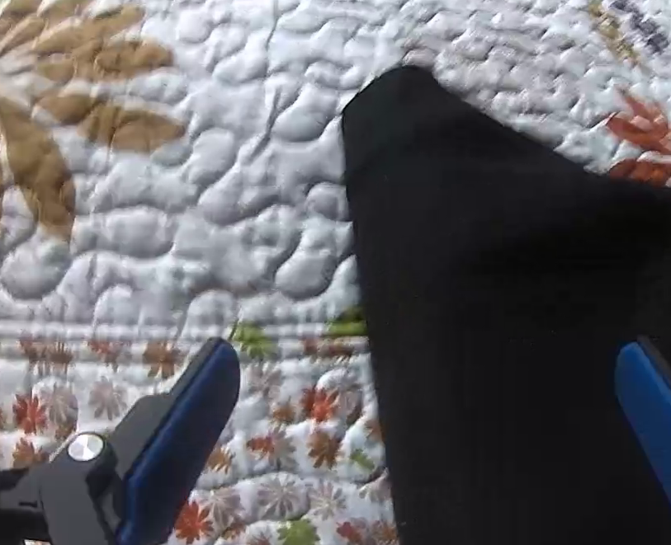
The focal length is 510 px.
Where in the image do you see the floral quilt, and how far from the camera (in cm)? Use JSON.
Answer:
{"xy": [96, 165], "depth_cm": 16.3}

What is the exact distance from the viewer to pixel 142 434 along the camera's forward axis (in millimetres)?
86

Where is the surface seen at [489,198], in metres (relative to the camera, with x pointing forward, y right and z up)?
(0.178, 0.056, 0.027)

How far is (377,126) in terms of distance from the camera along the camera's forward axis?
193 mm

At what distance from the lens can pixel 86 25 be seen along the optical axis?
0.186 m

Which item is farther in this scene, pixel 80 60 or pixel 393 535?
pixel 80 60

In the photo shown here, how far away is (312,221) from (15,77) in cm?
13.8

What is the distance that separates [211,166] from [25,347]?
0.091m

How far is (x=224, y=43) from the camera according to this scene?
20.4cm

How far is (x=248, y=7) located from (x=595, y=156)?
202 mm

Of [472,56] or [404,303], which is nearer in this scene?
[404,303]

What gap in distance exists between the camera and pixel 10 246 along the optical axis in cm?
14.3

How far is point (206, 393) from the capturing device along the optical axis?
0.104 meters

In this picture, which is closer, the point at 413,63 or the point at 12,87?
the point at 12,87

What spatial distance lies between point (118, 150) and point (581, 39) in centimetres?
30.8

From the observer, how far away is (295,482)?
0.145 meters

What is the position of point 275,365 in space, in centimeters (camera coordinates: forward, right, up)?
(15.9, -2.0, -3.0)

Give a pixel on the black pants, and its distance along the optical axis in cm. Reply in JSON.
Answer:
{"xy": [558, 330], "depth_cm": 15.6}

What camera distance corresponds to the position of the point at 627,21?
0.348m
